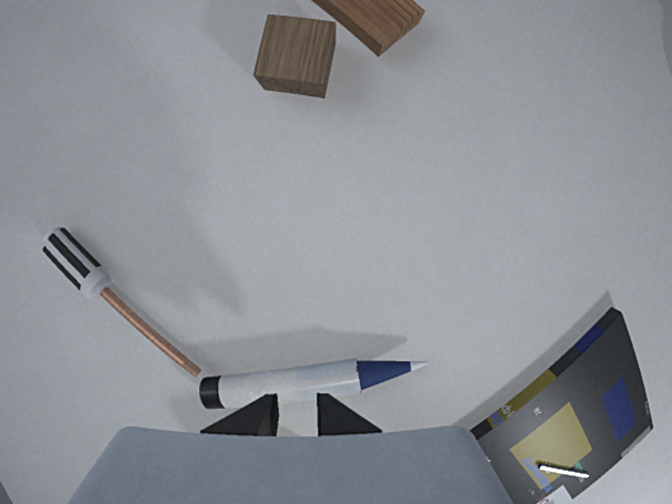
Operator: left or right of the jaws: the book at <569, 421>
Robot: right
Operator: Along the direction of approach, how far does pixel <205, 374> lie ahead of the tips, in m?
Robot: 0.036
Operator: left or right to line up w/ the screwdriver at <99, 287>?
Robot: left
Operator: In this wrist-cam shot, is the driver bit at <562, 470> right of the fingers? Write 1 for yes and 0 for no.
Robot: 1
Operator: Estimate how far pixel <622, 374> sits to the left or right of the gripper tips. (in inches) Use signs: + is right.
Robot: 8.3
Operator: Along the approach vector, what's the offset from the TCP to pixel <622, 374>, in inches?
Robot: 0.4
